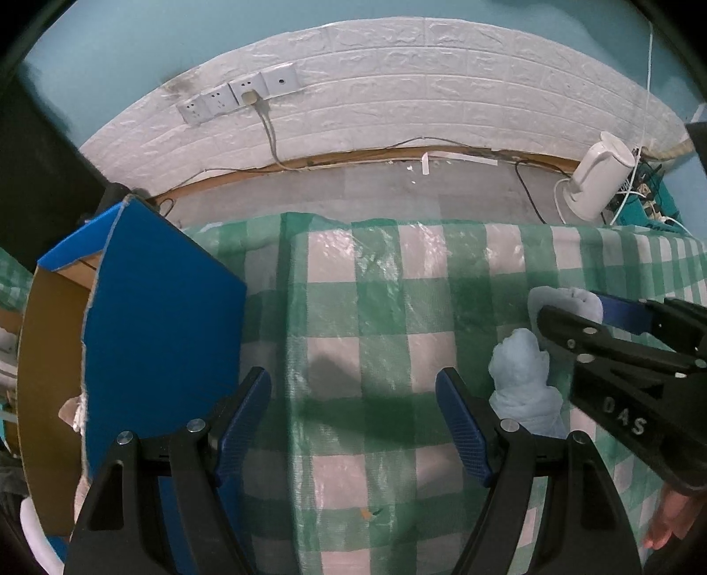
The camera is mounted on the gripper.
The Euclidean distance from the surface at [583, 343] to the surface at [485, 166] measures 744 mm.
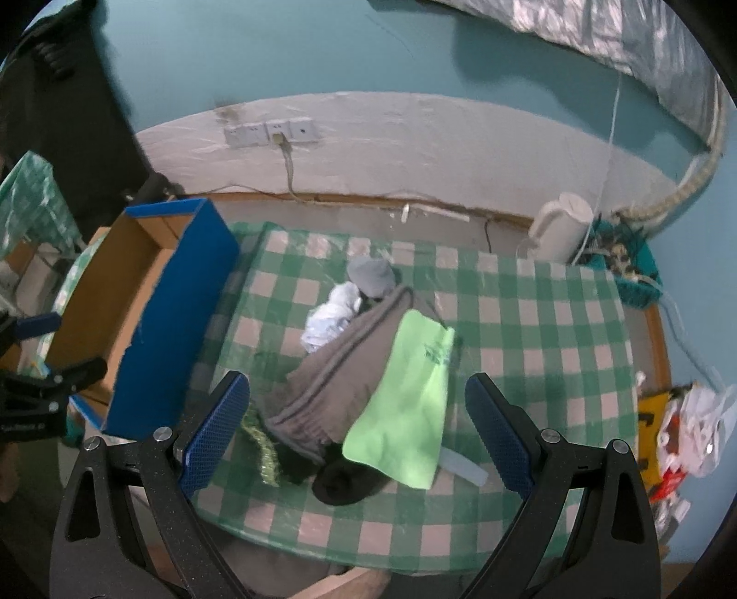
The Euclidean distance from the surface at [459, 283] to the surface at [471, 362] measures 106 mm.
